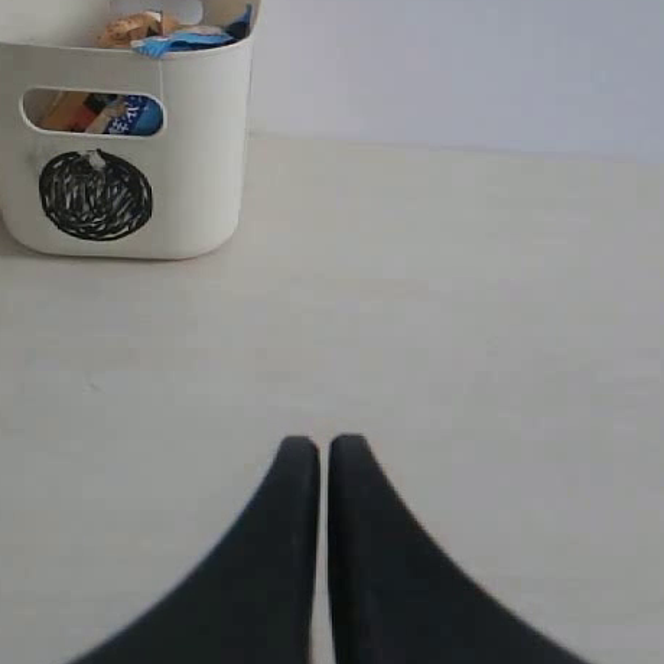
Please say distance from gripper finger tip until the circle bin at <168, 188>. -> About 0.348m from the circle bin at <168, 188>.
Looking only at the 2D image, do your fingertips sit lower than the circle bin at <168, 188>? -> Yes.
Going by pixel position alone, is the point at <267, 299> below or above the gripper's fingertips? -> In the image, the point at <267, 299> is above the gripper's fingertips.
